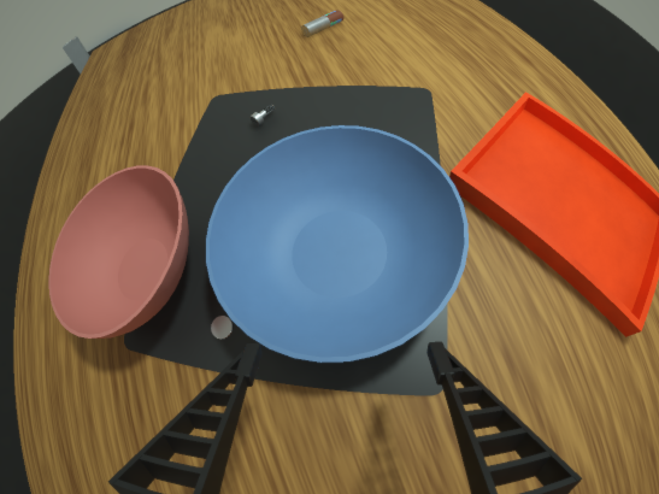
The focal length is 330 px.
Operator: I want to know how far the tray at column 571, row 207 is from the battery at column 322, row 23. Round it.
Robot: 42 cm.
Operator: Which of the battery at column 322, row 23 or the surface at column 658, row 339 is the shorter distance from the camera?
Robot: The surface at column 658, row 339.
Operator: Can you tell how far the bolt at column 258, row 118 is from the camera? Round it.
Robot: 33 cm.
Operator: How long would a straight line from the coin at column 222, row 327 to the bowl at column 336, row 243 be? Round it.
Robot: 11 cm.
